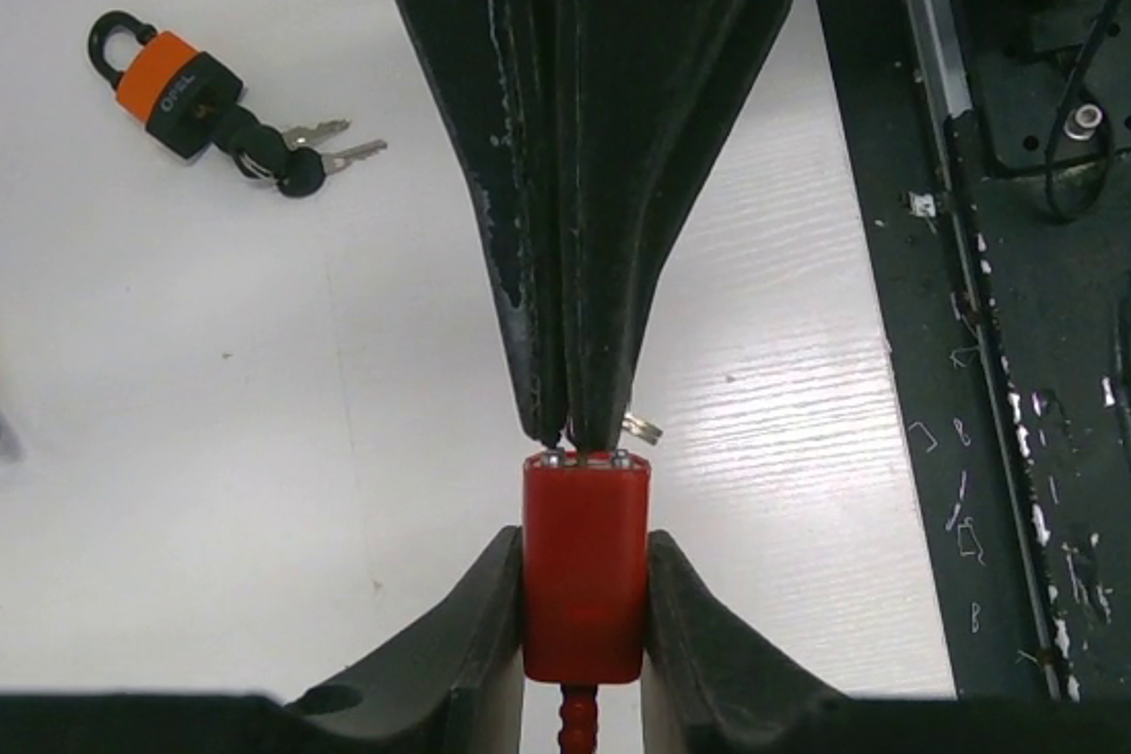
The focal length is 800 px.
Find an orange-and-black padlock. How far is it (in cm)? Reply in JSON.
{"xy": [174, 87], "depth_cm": 35.5}
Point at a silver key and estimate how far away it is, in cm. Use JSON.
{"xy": [334, 163], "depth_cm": 37.1}
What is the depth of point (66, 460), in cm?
38.1
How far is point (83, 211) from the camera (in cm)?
38.7
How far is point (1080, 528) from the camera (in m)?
0.32
